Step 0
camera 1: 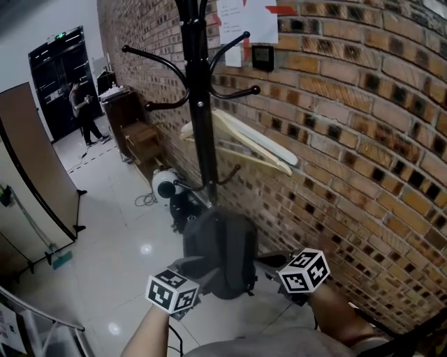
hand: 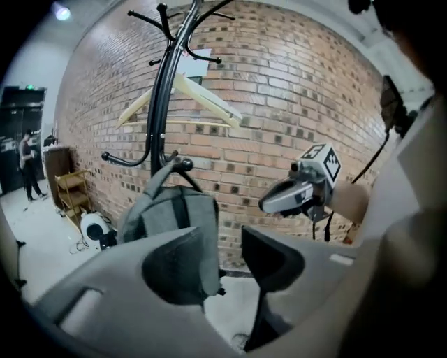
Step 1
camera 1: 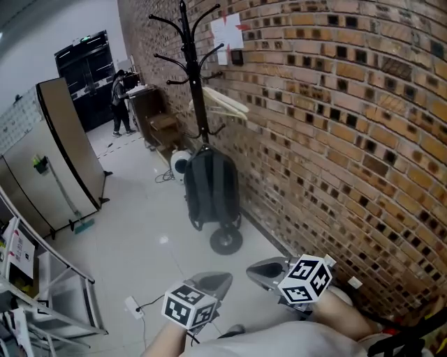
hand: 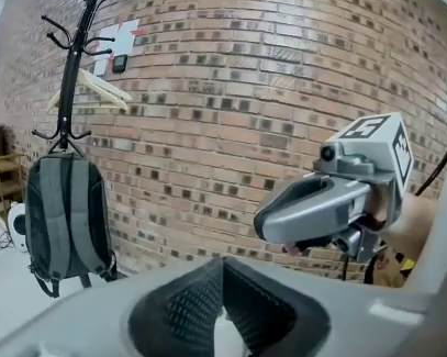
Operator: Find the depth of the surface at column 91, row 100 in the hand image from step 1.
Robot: The surface at column 91, row 100 in the hand image from step 1 sits about 75.8 centimeters away.
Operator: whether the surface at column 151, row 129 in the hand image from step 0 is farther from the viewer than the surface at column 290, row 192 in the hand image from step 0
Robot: Yes
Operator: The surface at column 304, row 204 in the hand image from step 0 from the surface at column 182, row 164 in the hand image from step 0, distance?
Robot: I get 23.6 centimeters.
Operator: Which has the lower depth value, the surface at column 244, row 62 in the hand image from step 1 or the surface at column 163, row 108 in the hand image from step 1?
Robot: It looks like the surface at column 244, row 62 in the hand image from step 1 is nearer.
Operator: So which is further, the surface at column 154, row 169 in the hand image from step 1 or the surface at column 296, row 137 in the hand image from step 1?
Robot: That would be the surface at column 154, row 169 in the hand image from step 1.
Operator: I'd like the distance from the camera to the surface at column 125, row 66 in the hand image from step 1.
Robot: It's roughly 68.5 centimeters from the lens.
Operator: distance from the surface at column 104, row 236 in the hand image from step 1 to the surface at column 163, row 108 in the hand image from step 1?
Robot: Looks like 59.0 centimeters.
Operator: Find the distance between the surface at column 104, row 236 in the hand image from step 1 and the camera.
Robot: Roughly 52.4 centimeters.
